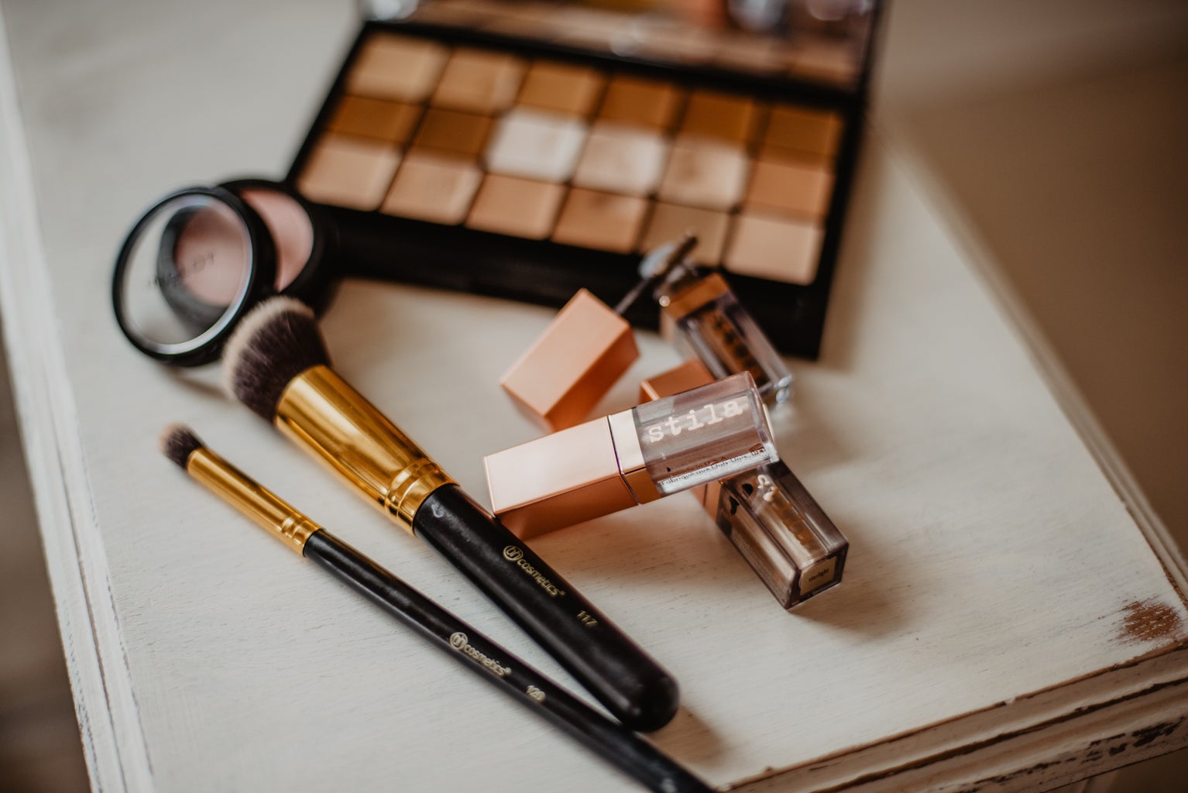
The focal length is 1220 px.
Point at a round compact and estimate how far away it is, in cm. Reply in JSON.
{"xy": [216, 265], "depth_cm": 37.1}
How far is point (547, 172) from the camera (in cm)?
40.2
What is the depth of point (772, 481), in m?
0.32
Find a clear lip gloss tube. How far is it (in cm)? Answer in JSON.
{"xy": [630, 457], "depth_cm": 30.6}
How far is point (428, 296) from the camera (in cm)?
38.5
